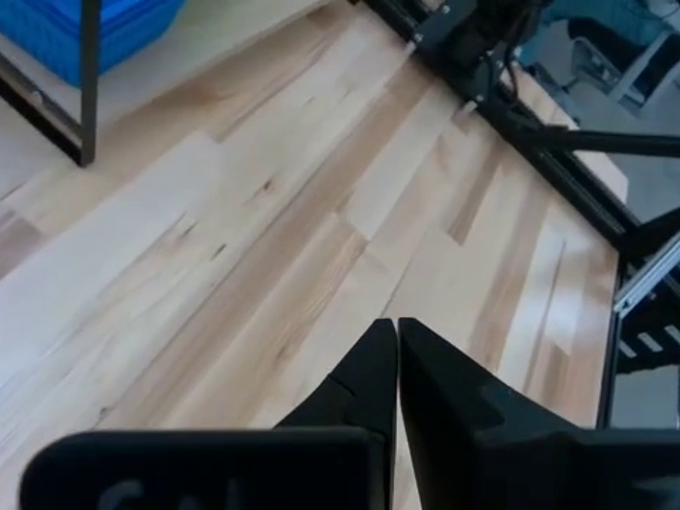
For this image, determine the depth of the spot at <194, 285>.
The spot at <194, 285> is at a depth of 0.334 meters.
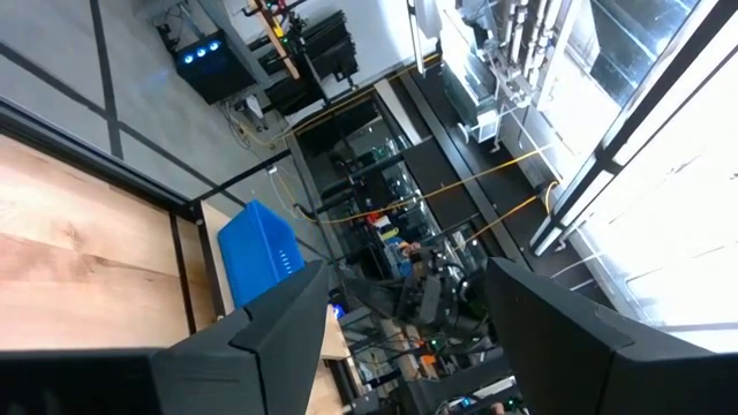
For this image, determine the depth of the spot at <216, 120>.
The spot at <216, 120> is at a depth of 3.561 meters.
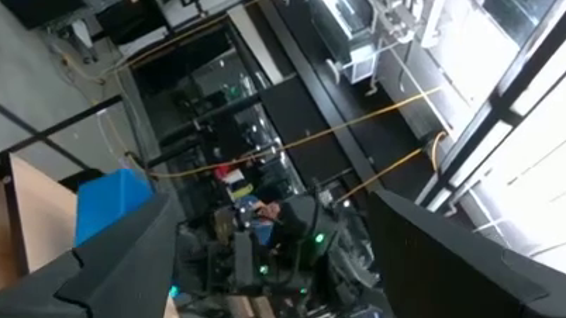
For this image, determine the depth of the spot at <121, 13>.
The spot at <121, 13> is at a depth of 4.222 meters.
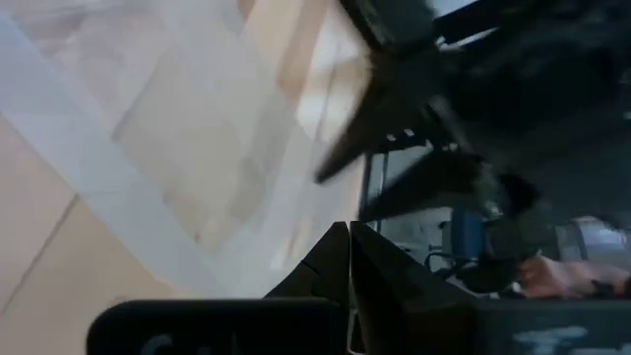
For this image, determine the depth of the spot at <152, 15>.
The spot at <152, 15> is at a depth of 0.224 meters.
